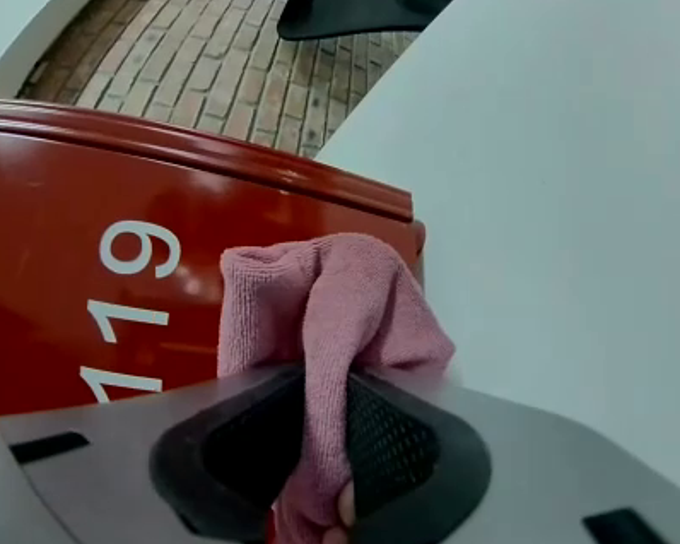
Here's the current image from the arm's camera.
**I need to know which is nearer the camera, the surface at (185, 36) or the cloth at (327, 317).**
cloth at (327, 317)

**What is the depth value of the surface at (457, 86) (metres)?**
0.162

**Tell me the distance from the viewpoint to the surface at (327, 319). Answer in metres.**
0.106

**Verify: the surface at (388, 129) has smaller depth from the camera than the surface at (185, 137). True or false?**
False.

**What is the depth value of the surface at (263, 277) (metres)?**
0.102

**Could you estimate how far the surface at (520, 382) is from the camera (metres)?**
0.120

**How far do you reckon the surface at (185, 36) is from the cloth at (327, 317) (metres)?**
0.774

